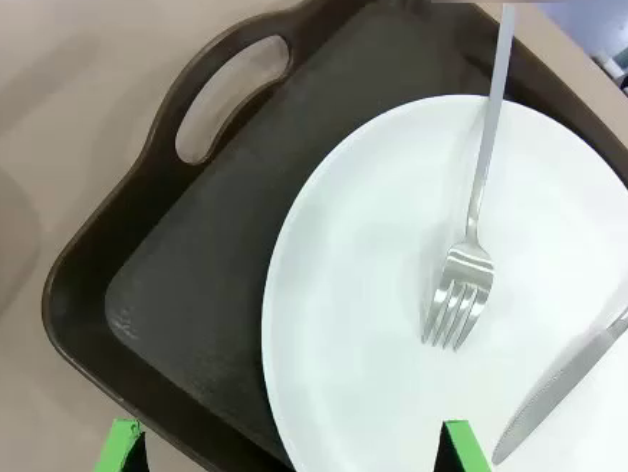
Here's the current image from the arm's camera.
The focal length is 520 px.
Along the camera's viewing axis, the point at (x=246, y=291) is 245 mm out.
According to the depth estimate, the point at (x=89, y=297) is 221 mm from the camera.
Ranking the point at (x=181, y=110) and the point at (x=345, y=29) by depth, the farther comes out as the point at (x=345, y=29).
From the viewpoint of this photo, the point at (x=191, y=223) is 247 mm away.
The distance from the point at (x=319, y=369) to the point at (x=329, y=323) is 22 mm.
